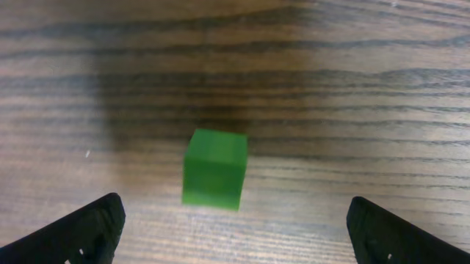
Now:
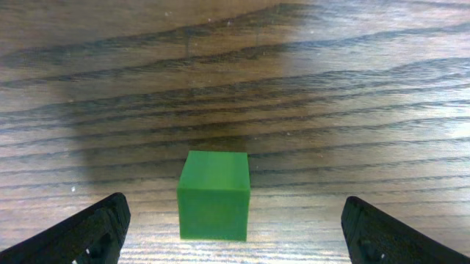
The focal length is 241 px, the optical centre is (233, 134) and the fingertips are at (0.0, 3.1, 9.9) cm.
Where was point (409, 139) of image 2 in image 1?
[391, 138]
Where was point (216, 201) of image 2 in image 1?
[217, 172]
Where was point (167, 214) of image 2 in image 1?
[170, 185]
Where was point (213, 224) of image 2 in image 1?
[210, 195]
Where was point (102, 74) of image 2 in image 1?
[127, 52]
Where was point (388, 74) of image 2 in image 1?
[377, 77]
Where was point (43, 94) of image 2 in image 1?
[72, 65]
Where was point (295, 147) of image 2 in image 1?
[289, 134]
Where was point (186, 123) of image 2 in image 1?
[195, 104]
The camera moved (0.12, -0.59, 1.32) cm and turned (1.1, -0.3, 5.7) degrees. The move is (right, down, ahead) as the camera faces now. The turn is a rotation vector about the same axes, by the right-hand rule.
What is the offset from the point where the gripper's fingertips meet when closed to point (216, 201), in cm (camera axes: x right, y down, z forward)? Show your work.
Match in image 1: (217, 172)
Lens distortion: small
With the camera's turn undone = (217, 172) rotated by (-1.1, 0.3, -5.7) degrees = (222, 178)
Shift in y = 178 − 201 = -23 px
Pixels from centre = 178 − 134 = 44 px
Depth = (focal length × move down − pixels from centre × move ahead) / shift = (241 × (-0.59) − 44 × 1.32) / (-23) = (-142.19 − 58.08) / (-23) = -200.27 / (-23) = 8.7 cm
Right of the camera = (x − centre x) × depth / focal length = (216 − 233) × 8.7 / 241 = -0.6 cm
Down from the camera = (y − centre y) × depth / focal length = (201 − 134) × 8.7 / 241 = 2.4 cm
From the fingertips = (right, down, depth) − fingertips = (-0.6, 2.4, 8.7) − (0.0, 3.1, 9.9) = (-0.6, -0.7, -1.2) cm
Between the fingers? maybe
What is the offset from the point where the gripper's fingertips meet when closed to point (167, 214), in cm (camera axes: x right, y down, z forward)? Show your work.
Match in image 1: (170, 185)
Lens distortion: small
With the camera's turn undone = (170, 185) rotated by (-1.1, 0.3, -5.7) degrees = (177, 196)
Shift in y = 196 − 214 = -18 px
Pixels from centre = 196 − 134 = 62 px
Depth = (focal length × move down − pixels from centre × move ahead) / shift = (241 × (-0.59) − 62 × 1.32) / (-18) = (-142.19 − 81.84) / (-18) = -224.03 / (-18) = 12.4 cm
Right of the camera = (x − centre x) × depth / focal length = (167 − 233) × 12.4 / 241 = -3.4 cm
Down from the camera = (y − centre y) × depth / focal length = (214 − 134) × 12.4 / 241 = 4.1 cm
From the fingertips = (right, down, depth) − fingertips = (-3.4, 4.1, 12.4) − (0.0, 3.1, 9.9) = (-3.4, 1.0, 2.5) cm
Between the fingers? no
